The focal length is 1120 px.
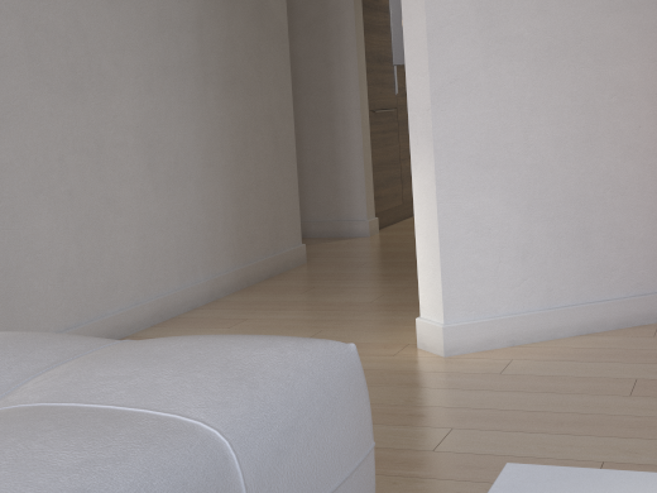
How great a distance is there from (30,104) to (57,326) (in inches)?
29.4

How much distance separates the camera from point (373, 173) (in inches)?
271

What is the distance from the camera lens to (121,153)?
13.5ft

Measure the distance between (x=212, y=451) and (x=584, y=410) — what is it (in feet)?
5.51

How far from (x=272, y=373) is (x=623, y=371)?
6.03 feet

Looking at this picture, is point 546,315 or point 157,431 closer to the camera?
point 157,431

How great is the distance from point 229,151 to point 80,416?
3.63 meters

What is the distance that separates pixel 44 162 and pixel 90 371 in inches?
85.3

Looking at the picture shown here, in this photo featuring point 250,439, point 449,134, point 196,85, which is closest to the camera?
point 250,439

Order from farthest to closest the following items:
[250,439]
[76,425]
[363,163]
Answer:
[363,163], [250,439], [76,425]

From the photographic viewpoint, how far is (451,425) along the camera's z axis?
2793 mm

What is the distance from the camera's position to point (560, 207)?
12.0 ft

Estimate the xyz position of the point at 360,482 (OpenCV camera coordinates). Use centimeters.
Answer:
(5, 37, 180)

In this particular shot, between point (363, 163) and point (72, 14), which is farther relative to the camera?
point (363, 163)

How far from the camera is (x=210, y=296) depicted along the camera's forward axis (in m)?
4.77

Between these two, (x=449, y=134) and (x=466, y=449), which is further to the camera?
(x=449, y=134)

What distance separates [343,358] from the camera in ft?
5.95

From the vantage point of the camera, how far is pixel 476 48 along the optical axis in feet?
11.4

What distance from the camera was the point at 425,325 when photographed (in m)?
3.60

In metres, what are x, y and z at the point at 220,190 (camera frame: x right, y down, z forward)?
(-0.47, -0.25, 4.90)

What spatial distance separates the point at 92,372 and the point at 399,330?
2401 mm

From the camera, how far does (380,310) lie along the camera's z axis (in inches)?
171

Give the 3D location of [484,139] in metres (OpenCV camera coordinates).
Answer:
(0.49, -0.34, 3.52)
